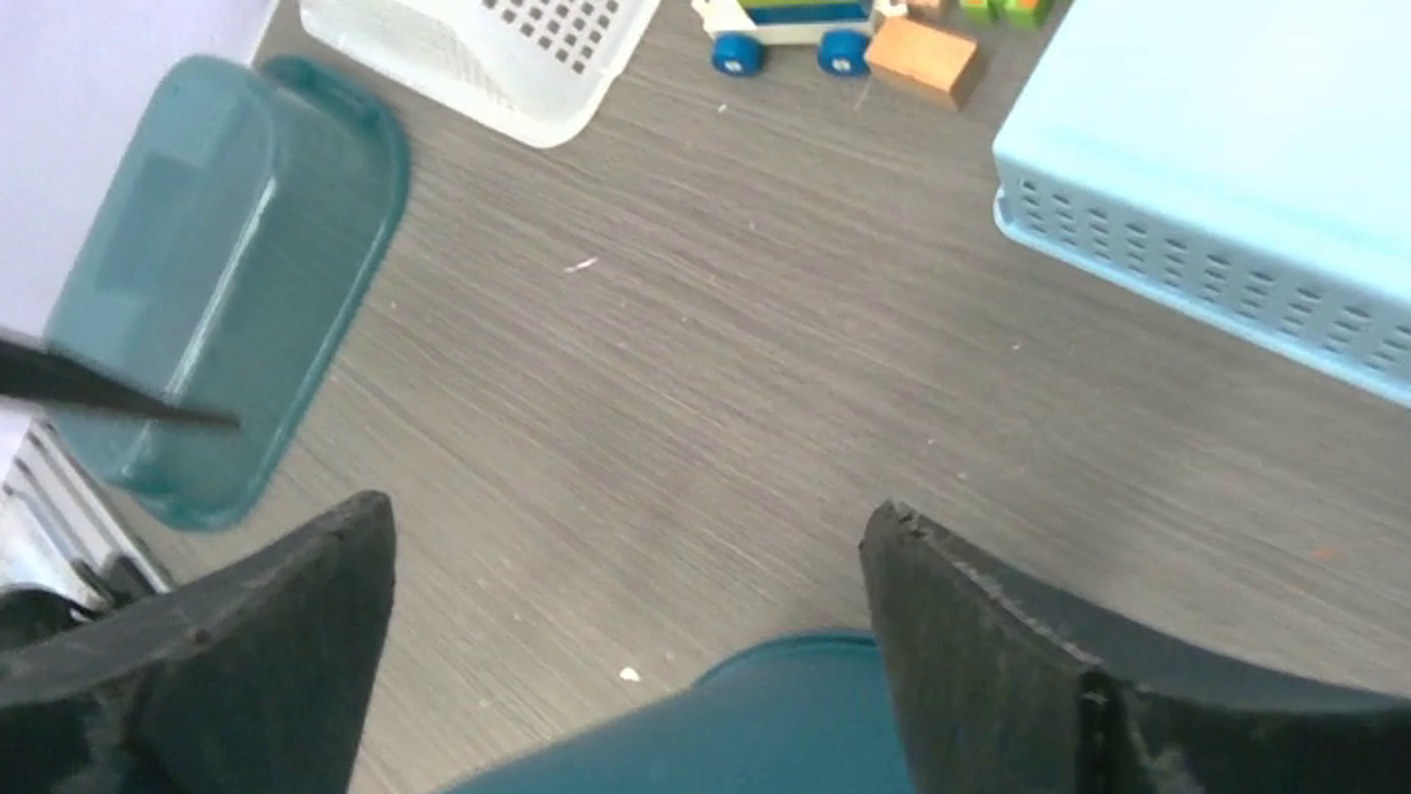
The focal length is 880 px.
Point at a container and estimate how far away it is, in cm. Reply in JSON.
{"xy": [249, 217], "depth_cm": 57.3}
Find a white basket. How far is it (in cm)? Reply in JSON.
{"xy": [493, 7], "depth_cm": 49.0}
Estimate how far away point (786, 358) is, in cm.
45.5
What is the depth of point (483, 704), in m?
0.52
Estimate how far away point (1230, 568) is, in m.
0.34
